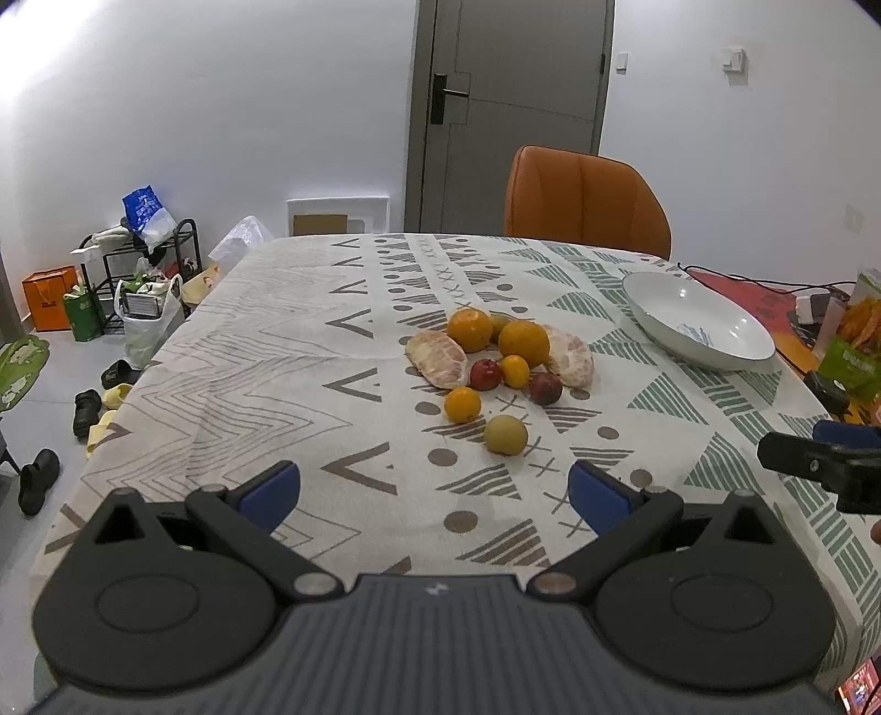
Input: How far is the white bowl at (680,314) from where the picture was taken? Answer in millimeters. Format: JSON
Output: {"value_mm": 459}
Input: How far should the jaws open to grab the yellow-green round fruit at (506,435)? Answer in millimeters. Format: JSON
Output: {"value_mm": 28}
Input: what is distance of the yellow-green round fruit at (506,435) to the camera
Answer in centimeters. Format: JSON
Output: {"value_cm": 25.3}
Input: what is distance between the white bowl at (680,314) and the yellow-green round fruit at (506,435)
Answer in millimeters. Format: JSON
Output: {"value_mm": 360}
